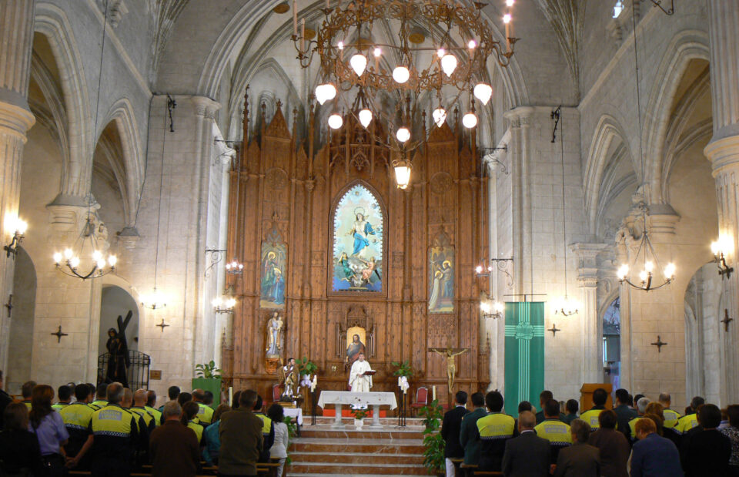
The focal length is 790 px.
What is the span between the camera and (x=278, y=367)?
883 inches

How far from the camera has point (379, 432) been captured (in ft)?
50.1

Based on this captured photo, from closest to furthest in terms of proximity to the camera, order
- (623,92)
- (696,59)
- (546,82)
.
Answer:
(696,59)
(623,92)
(546,82)

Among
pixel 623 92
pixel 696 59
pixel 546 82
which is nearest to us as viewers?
pixel 696 59

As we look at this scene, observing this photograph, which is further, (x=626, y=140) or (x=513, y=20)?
(x=513, y=20)

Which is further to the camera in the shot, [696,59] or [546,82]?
[546,82]

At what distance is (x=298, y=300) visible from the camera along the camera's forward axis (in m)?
23.3

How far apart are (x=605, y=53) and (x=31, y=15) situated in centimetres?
1137

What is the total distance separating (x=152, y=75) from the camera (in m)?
18.3

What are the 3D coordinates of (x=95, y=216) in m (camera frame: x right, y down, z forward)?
(-5.05, -0.40, 14.61)

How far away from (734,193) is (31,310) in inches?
571

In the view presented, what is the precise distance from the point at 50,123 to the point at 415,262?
11.4m

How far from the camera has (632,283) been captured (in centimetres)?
1476

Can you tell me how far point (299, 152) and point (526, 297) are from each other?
9306mm

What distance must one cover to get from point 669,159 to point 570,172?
373 cm

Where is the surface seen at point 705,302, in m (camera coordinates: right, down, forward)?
(9.00, 1.71, 21.23)

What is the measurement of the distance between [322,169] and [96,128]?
31.8ft

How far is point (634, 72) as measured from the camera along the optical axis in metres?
15.3

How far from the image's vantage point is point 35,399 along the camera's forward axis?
6.77m

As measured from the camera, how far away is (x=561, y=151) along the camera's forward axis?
1856cm

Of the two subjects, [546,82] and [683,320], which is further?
[546,82]

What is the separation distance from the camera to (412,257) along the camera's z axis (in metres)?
23.8

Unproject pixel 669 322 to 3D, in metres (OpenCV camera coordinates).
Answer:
(5.47, 1.53, 14.48)
